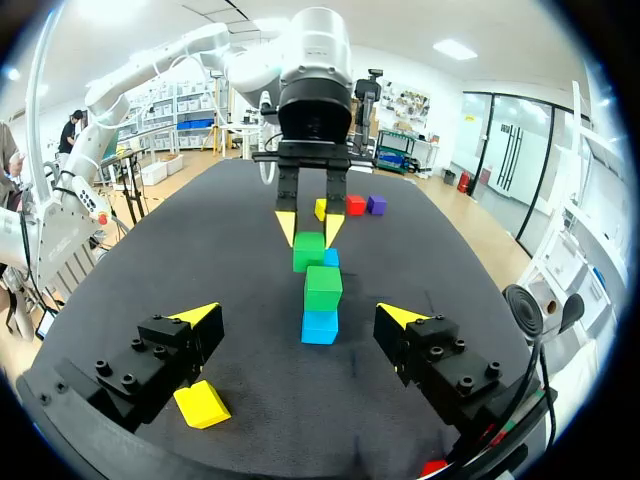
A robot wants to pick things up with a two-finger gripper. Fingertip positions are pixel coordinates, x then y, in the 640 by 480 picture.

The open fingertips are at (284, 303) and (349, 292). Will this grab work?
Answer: Yes

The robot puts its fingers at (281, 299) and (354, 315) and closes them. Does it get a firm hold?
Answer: Yes

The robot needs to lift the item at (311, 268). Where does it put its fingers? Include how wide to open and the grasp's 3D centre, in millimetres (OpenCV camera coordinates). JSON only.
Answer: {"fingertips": [[292, 306], [347, 309]], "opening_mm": 52, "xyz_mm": [13, 70, 186]}

